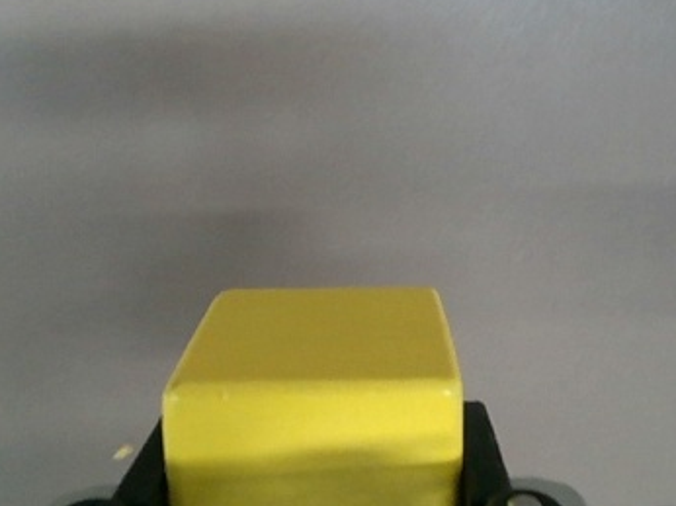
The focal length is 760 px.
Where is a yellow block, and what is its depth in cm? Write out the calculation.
Pixel: (311, 411)
Edge pixels: (167, 460), (460, 460)
Span in the image = 460 − 167 = 293 px
True span ≈ 4.8 cm
Distance = focal length × true span / span in the image = 760 × 4.8 / 293 = 12.5 cm
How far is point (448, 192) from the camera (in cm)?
27.7
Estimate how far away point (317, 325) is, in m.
0.146
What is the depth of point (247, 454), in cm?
12.1
